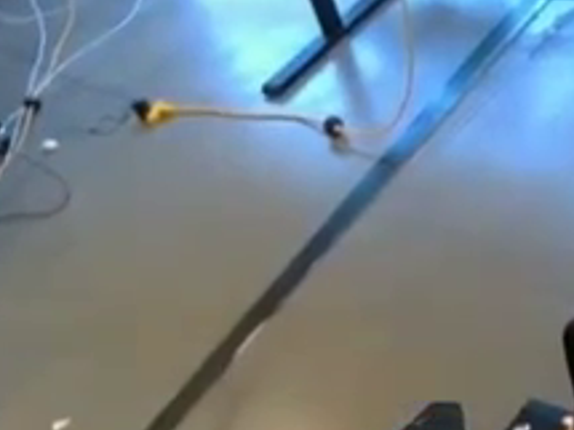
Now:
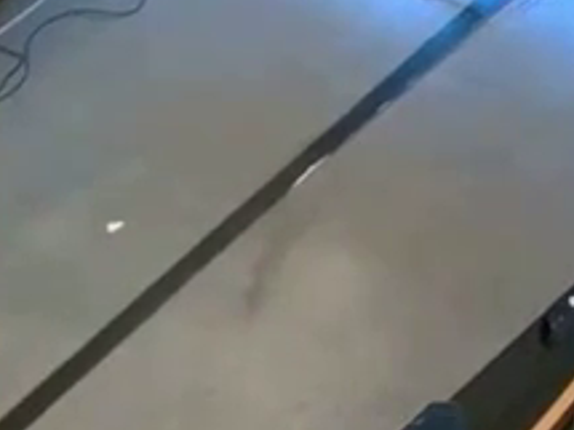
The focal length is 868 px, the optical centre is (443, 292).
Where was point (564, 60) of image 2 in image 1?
[480, 193]
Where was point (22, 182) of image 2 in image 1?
out of view
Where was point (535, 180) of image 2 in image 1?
[471, 312]
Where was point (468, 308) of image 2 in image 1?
out of view
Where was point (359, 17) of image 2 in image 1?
[279, 183]
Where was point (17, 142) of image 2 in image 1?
out of view
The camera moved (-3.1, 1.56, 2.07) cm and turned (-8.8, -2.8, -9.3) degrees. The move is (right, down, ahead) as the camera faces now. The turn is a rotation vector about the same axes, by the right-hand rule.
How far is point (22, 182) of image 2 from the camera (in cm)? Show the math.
In image 1: out of view, so can't triangulate
Depth ≈ 234.7 cm
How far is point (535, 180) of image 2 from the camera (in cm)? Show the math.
In image 1: (471, 312)
Lens distortion: small
Without the rotation = (471, 312) rotated by (8.8, 2.8, 9.3) degrees = (521, 186)
Parallax in x = 521 - 535 = -14 px
Pixels from centre = 521 - 443 = 78 px
Depth = (focal length · move right - pixels from centre · move ahead) / parallax = (868 · (-3.1) - 78 · 2.07) / (-14) = (-2690.8 - 161.46) / (-14) = -2852.26 / (-14) = 203.7 cm
